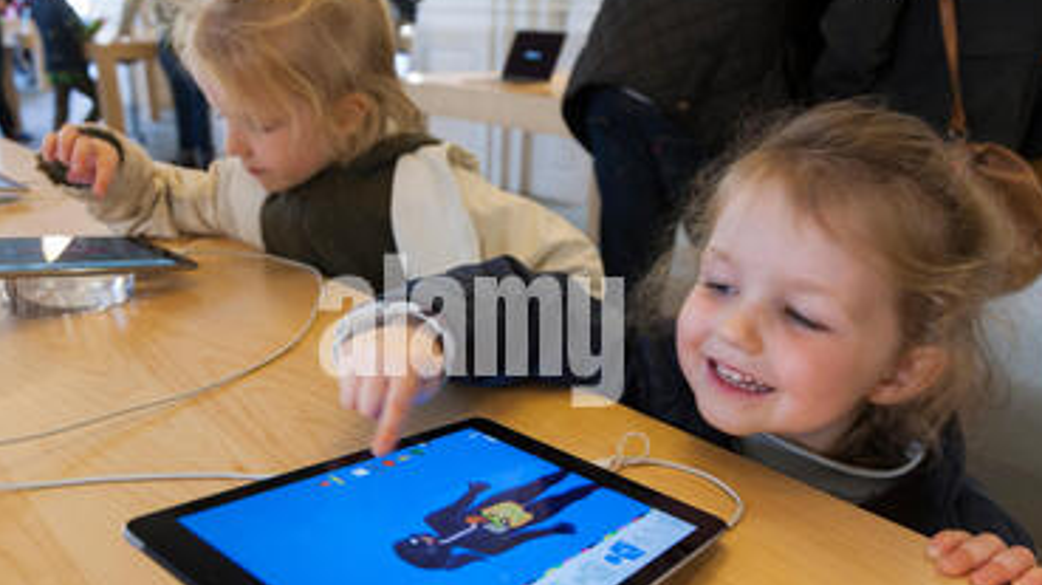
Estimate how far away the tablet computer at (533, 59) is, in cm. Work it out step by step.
Edges: (503, 80), (565, 33)
Real span ~ 23.1 cm
Apparent span = sqrt((565 - 503)**2 + (80 - 33)**2) = 78 px
Focal length ~ 800 px
Distance = focal length * real span / apparent span = 800 * 23.1 / 78 = 236.9 cm
